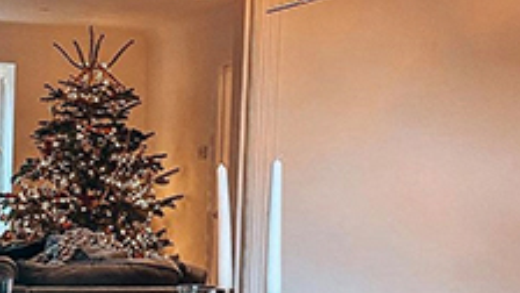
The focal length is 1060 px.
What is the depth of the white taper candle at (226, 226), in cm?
164.7
